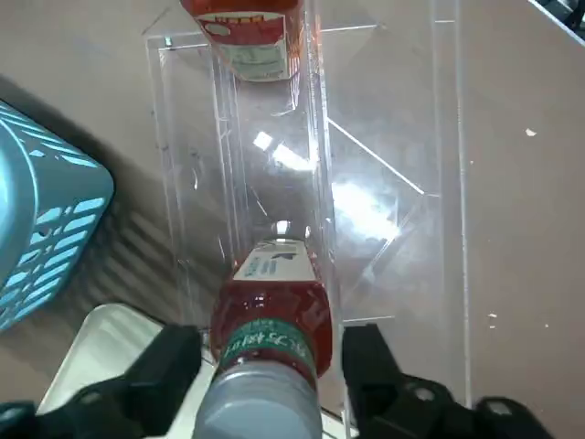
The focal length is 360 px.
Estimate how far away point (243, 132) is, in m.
0.363
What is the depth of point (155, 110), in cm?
36.2
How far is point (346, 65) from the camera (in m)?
0.356
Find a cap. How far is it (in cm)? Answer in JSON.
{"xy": [259, 400], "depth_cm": 10.2}
